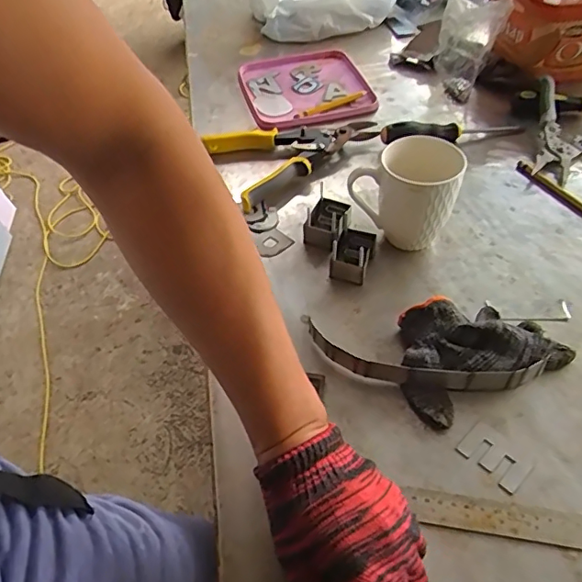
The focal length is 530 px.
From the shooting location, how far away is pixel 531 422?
46.0 cm

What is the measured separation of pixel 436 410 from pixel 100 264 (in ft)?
4.66

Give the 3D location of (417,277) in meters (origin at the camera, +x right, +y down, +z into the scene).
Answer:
(0.136, -0.014, 0.569)

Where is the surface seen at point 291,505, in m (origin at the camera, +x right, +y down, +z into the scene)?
(0.000, 0.141, 0.348)

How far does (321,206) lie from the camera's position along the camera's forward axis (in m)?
0.62

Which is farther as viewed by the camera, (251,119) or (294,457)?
(251,119)

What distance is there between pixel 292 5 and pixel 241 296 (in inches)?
29.99

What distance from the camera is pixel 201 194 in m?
0.34

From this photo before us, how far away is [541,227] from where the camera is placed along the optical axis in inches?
24.41

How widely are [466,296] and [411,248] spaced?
3.26 inches

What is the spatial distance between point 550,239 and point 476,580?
393mm

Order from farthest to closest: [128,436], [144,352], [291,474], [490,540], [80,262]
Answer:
[80,262], [144,352], [128,436], [490,540], [291,474]

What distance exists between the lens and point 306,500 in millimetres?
342

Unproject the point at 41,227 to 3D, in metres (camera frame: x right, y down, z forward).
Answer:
(-0.835, -0.214, 1.774)

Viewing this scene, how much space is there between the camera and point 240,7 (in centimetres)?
105.0

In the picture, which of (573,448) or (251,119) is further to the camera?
(251,119)

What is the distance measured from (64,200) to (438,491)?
1.76m

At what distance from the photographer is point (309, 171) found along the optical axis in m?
0.67

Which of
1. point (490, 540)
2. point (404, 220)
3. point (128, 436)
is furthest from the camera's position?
point (128, 436)

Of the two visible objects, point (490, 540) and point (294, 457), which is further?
point (490, 540)

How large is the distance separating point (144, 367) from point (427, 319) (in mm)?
1052

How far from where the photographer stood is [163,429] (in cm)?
128.2

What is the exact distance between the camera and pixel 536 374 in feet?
1.57
